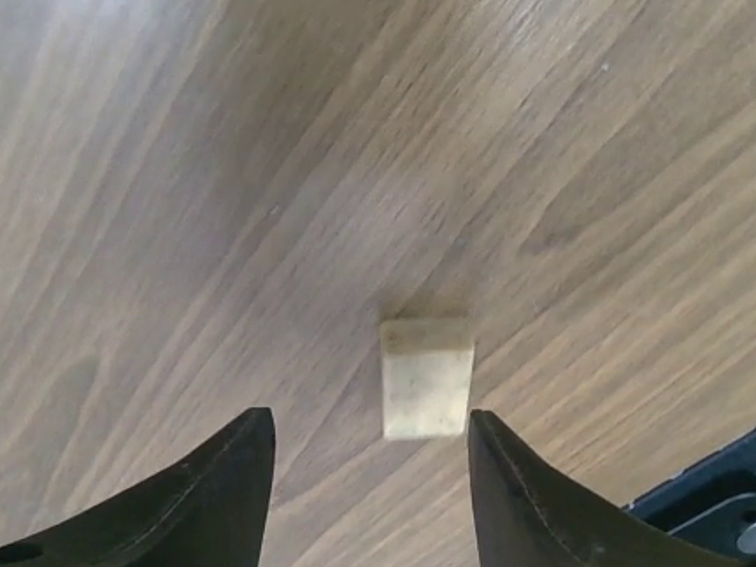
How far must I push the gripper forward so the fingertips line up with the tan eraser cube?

0.7 in

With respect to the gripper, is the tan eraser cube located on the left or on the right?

right

